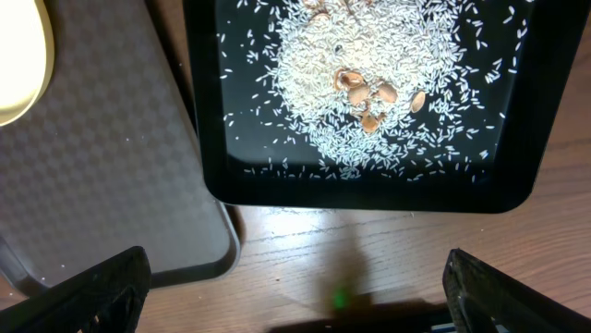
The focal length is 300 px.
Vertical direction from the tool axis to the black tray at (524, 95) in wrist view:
up
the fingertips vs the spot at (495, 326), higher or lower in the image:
higher
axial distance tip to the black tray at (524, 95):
17.3 cm
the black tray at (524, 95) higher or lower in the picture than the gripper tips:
higher
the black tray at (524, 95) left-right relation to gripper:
right
